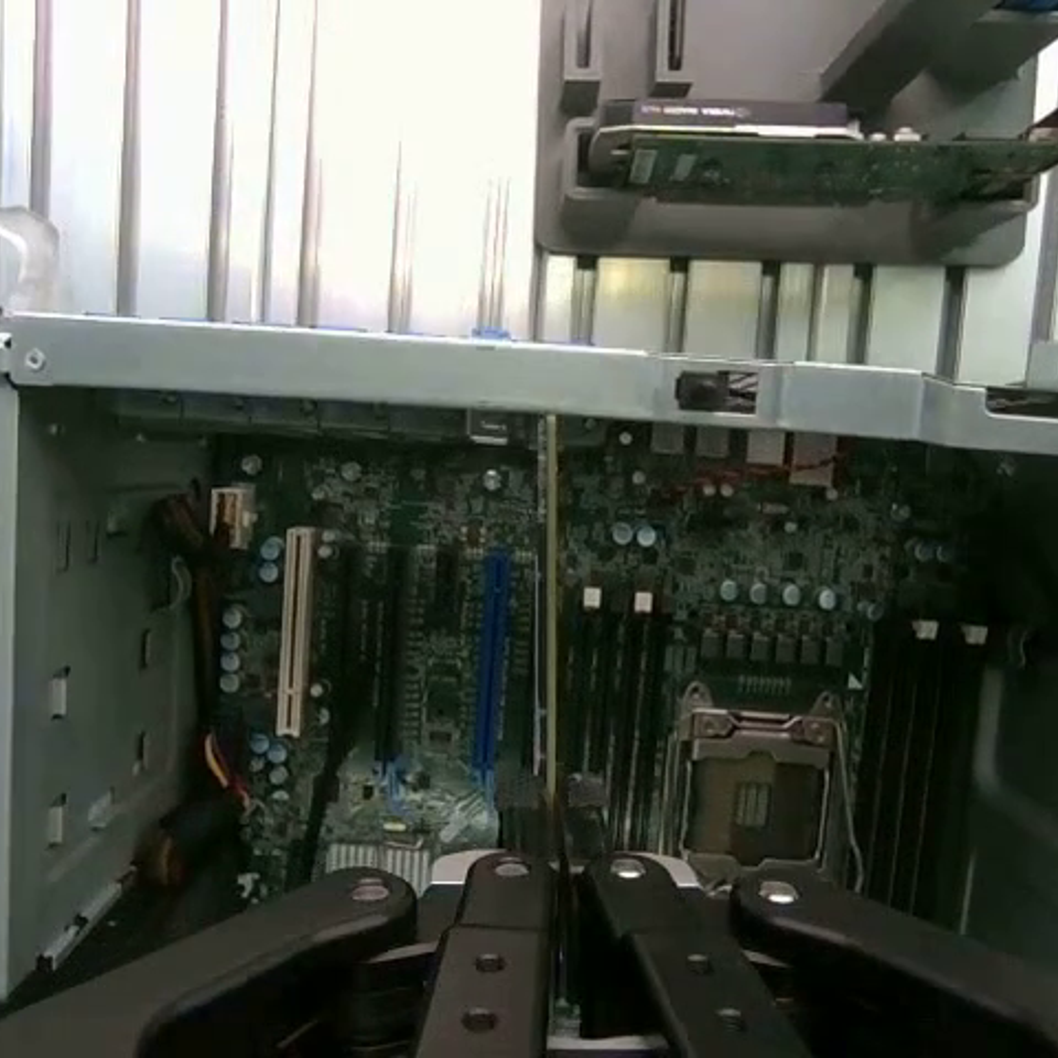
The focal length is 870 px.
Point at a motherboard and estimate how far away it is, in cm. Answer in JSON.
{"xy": [408, 677], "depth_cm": 36.9}
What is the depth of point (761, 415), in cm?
21.0
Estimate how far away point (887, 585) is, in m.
0.363
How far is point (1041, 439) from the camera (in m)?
0.225
